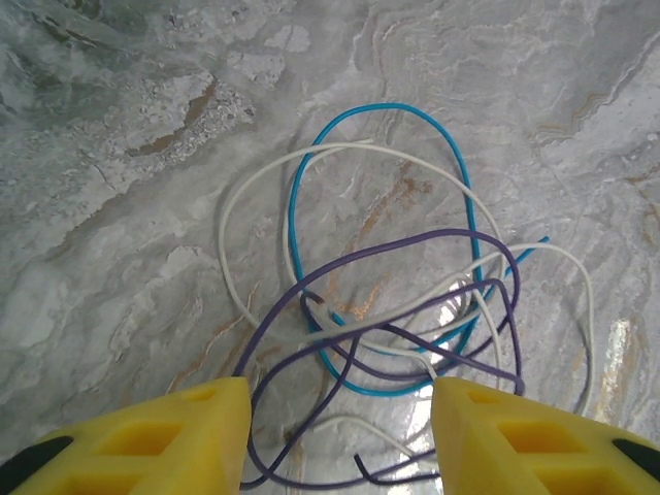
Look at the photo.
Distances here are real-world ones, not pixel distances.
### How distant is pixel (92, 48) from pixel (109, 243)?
~67 millimeters.

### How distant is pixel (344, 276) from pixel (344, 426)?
~50 millimeters.

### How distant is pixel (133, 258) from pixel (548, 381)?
~154 millimeters.

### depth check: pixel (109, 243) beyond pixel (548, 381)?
No.

